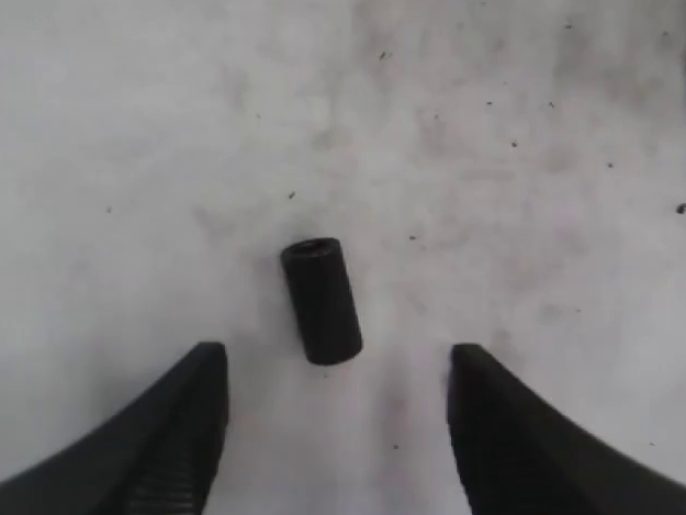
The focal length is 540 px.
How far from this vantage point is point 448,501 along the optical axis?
20.3 cm

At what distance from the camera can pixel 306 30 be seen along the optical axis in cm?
15.1

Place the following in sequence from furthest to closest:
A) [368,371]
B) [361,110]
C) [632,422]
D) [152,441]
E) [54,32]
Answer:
[632,422], [368,371], [361,110], [54,32], [152,441]

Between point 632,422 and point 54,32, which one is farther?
point 632,422

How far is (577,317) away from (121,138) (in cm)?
16.6

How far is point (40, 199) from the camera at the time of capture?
0.142m

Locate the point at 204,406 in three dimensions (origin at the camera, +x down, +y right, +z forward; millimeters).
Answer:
(27, -25, 101)

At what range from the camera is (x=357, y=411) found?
0.603ft

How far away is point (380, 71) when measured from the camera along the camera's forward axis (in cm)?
15.9

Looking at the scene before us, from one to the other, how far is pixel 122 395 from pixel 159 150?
72 millimetres

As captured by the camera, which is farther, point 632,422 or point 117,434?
point 632,422

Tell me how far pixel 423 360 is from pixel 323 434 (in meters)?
0.041

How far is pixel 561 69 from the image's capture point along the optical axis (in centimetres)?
17.6

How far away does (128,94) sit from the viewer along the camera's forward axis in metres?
0.142

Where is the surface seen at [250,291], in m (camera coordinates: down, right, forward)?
(0.010, -0.028, 0.164)

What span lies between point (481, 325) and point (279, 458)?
0.267 ft

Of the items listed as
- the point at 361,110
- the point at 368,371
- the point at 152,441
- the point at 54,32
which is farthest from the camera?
the point at 368,371

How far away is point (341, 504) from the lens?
0.626 ft

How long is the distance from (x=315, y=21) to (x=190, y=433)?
0.374 ft

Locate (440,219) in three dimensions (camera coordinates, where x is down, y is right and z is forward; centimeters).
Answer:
(-1.3, 3.2, 17.6)

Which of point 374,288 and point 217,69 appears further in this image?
point 374,288

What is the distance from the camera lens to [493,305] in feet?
0.622

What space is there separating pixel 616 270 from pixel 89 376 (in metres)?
0.181
